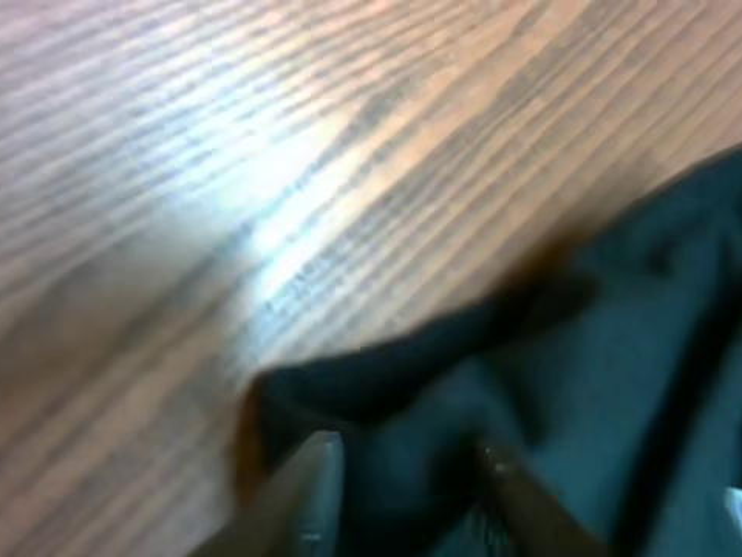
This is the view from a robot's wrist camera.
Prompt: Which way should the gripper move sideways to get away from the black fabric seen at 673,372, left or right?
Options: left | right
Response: left

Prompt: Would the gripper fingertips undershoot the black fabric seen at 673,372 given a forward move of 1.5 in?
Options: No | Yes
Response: Yes

